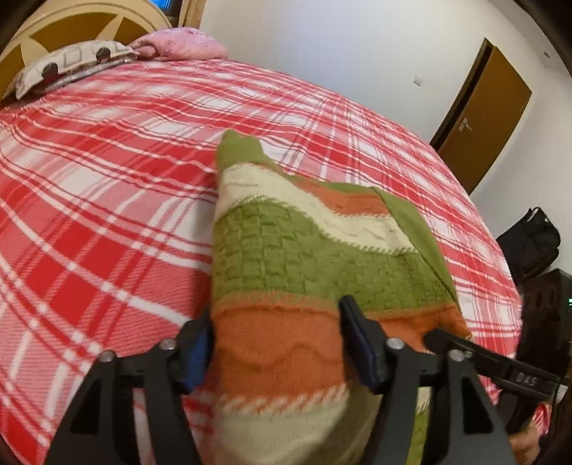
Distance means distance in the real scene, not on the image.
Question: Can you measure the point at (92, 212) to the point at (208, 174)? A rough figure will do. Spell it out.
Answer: thirteen centimetres

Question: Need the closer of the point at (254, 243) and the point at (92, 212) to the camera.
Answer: the point at (254, 243)

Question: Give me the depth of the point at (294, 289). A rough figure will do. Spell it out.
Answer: nine centimetres

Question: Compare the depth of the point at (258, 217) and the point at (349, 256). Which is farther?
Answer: the point at (349, 256)

